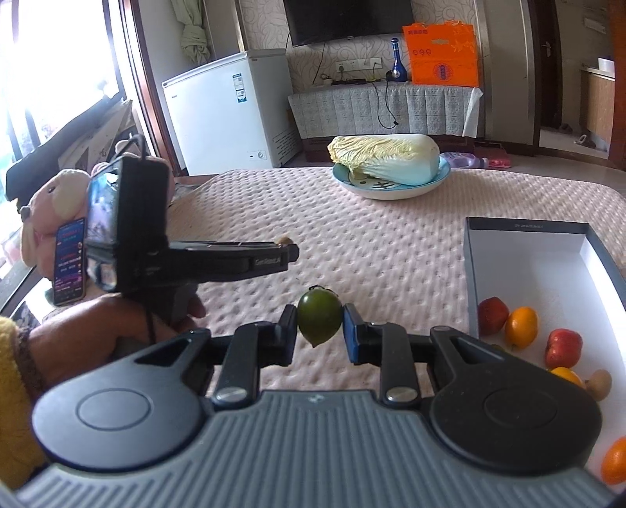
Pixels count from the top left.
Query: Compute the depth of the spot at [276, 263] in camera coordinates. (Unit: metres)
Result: The camera is 0.206 metres from the spot at [276, 263].
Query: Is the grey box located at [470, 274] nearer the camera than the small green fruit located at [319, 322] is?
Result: no
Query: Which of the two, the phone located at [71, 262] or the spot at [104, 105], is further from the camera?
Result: It's the spot at [104, 105].
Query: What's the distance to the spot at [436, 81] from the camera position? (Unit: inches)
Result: 54.8 inches from the camera.
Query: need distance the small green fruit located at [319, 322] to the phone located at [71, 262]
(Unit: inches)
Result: ~19.6 inches
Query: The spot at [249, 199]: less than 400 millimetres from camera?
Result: no
